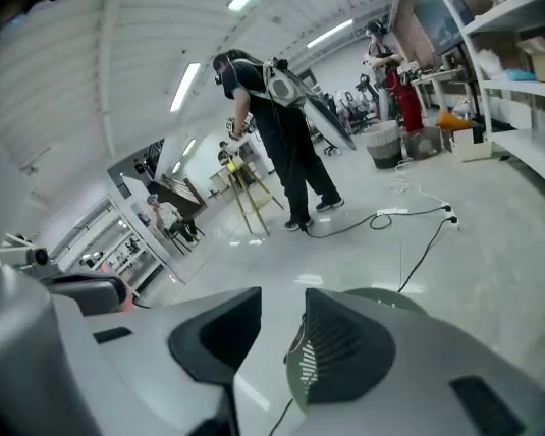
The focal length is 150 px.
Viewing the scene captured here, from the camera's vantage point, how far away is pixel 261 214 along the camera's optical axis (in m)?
2.17

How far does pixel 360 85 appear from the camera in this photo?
255.6 cm

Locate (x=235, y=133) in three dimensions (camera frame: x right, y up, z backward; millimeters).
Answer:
(-275, 613, -1025)

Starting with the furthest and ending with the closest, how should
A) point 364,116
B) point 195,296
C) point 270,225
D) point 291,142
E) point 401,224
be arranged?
point 364,116
point 270,225
point 195,296
point 291,142
point 401,224

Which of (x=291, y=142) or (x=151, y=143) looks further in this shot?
(x=151, y=143)

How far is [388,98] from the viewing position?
113.6 cm

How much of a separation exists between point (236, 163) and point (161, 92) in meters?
2.56

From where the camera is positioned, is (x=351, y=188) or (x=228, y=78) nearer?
(x=228, y=78)

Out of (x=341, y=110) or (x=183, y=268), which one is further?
(x=341, y=110)

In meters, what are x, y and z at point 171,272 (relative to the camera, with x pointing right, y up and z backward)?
(-1.710, -0.920, -2.283)

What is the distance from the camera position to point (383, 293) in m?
0.30

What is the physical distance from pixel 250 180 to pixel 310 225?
3727 mm

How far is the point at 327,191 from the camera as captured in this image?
4.107 feet

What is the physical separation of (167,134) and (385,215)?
4.83m

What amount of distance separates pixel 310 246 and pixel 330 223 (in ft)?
0.84

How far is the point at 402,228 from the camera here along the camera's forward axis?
70.8cm

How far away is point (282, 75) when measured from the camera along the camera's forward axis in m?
0.72

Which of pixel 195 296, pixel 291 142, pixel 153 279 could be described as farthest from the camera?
pixel 153 279

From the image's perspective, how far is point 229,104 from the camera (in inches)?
153.21

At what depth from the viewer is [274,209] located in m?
2.06

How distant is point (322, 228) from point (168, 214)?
8.997 ft

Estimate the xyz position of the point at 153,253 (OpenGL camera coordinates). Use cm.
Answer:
(-248.8, -73.5, -274.2)

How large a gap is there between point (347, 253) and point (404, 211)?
478mm
